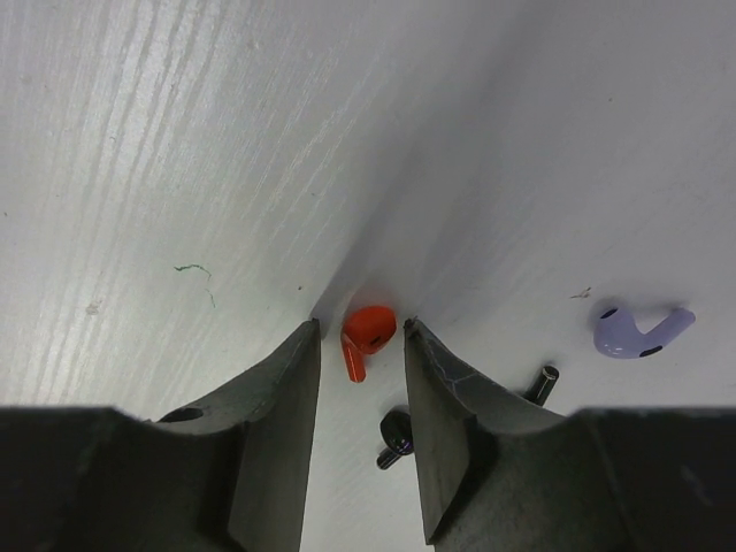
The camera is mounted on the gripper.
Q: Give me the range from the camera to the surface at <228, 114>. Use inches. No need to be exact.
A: about 4 inches
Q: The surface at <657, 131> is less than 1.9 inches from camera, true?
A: no
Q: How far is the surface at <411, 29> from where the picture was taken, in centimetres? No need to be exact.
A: about 10 centimetres
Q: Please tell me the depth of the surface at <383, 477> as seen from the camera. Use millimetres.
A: about 195 millimetres
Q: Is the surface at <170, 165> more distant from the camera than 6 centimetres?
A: yes
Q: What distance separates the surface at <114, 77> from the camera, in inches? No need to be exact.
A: about 4 inches
